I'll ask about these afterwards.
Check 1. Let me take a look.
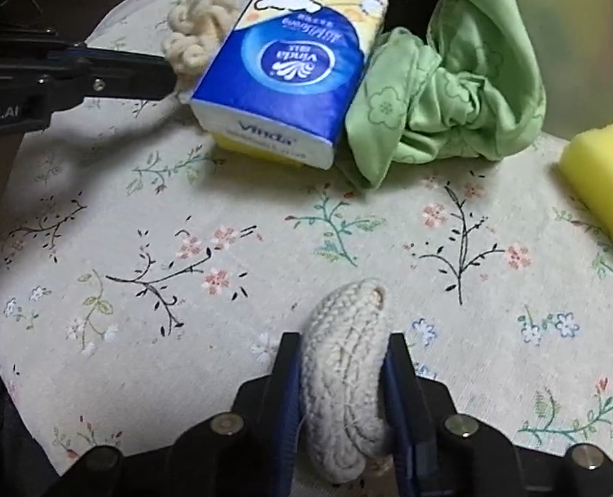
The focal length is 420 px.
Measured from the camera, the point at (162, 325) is 144 mm away.
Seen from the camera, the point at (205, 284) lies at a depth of 152 mm.
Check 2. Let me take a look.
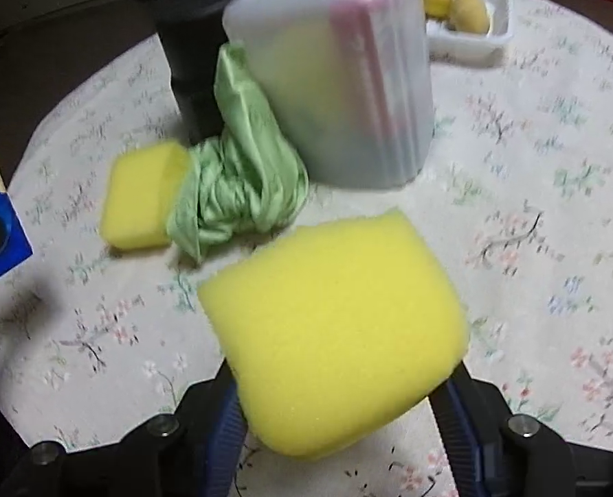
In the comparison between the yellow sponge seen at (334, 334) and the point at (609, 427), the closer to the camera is the yellow sponge seen at (334, 334).
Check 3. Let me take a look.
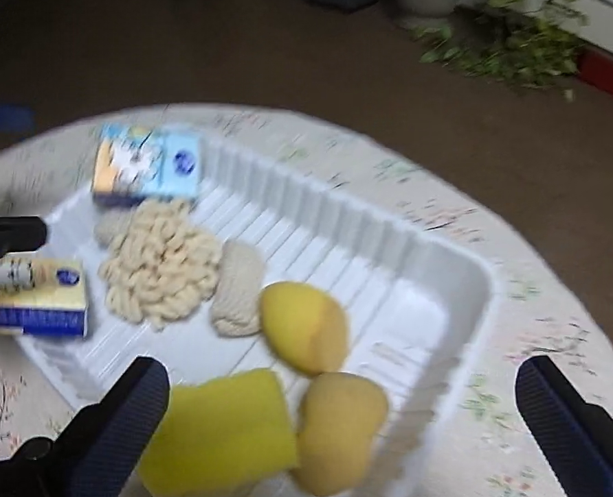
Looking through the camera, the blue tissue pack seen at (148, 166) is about 269 mm away.
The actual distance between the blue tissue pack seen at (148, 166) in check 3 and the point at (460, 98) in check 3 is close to 1191 mm.
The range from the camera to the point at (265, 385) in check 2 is 96 mm.
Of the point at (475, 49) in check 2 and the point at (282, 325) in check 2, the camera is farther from the point at (475, 49) in check 2.
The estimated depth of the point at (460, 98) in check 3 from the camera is 1213 mm.
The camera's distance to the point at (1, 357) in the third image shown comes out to 219 mm.
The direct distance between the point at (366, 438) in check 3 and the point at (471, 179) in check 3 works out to 945 mm.
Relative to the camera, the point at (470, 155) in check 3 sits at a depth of 1045 mm.
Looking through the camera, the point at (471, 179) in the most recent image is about 991 mm away.
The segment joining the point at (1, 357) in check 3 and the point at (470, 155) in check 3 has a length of 1092 mm.
